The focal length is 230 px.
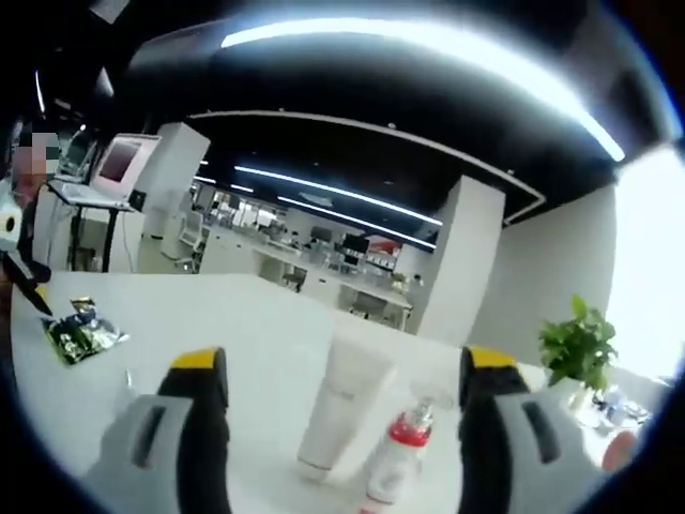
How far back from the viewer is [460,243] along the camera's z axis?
259.5cm

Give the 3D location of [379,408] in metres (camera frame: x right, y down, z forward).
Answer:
(0.073, 0.297, 0.356)

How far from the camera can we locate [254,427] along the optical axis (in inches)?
8.50

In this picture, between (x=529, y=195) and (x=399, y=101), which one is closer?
(x=399, y=101)

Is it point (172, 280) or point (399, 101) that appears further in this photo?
point (399, 101)

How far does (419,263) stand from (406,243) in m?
0.521

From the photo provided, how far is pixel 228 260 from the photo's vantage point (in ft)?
8.970

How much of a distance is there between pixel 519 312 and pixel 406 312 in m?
1.547

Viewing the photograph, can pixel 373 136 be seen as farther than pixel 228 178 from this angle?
No

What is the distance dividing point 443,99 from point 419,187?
205.9 cm

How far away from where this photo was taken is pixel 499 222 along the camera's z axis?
2497 mm

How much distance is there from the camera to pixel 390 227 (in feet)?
14.942

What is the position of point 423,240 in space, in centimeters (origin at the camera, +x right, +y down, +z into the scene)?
(171.2, -29.3, 448.5)

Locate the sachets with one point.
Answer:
[76, 332]

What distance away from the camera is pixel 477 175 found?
2.542m

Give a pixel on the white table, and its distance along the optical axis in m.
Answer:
[215,321], 0.476 m

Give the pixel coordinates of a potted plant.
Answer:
(578, 342)

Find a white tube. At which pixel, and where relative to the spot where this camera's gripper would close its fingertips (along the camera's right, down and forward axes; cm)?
[349,412], offset (-0.4, 8.2, 3.3)

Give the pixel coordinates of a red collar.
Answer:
(409, 434)

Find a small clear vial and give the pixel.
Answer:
(130,382)

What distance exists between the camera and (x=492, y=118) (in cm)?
153.2

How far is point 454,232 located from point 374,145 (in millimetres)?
1656

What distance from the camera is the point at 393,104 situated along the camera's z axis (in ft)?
6.604
